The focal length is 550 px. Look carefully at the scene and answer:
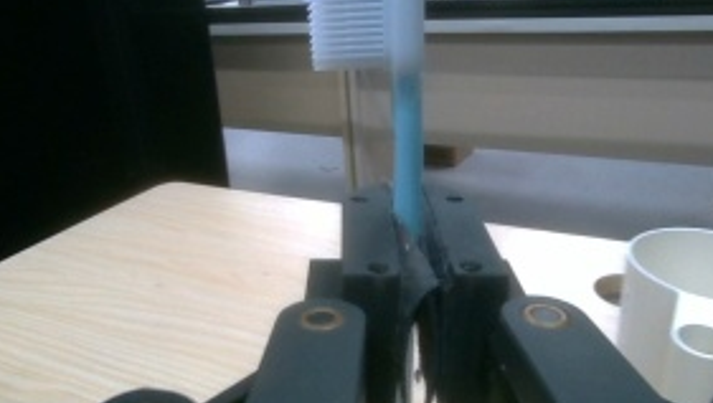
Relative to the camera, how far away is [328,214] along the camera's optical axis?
1.892 feet

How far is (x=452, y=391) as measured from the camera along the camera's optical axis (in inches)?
3.25

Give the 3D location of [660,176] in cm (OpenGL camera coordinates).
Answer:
(122.2, 10.3, -221.4)

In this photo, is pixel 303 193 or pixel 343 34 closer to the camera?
pixel 343 34

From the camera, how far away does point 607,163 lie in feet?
7.825

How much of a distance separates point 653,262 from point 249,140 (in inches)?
111.66

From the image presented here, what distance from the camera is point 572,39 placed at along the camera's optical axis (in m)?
1.447

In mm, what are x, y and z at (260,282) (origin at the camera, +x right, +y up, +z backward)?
(-81, -68, -463)

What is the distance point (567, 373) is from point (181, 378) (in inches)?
13.51

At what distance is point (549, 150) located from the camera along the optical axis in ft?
5.252

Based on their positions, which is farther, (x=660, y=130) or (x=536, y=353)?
(x=660, y=130)

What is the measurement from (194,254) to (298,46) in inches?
54.44

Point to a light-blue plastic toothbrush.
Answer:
(399, 160)

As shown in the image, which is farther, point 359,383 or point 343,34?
point 343,34

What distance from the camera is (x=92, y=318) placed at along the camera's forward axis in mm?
431

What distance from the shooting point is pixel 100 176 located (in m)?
1.517

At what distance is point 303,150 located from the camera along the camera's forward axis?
2.800 m

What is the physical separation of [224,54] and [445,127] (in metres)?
0.815
